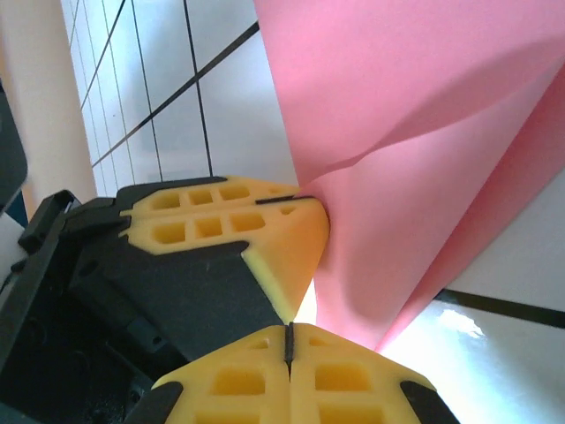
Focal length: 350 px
Input: Pixel x=340, y=351 or pixel x=131, y=168: which one is farther away from the camera?
Output: Pixel x=131, y=168
Input: Pixel x=340, y=351 is how far from the sheet at x=424, y=132, in cm?
Output: About 5.9 centimetres
Input: What's the distance between pixel x=136, y=218 and pixel x=494, y=412, in cm?
Output: About 11.5 centimetres
Input: What distance separates the sheet at x=424, y=132 from the camera, in cm?
Output: About 9.1 centimetres
Input: whether pixel x=494, y=412 is farther from the viewer than pixel x=167, y=171
Yes or no?
Output: No
Input: Distance of pixel x=136, y=218 from the lens, in cm?
Output: About 11.2 centimetres
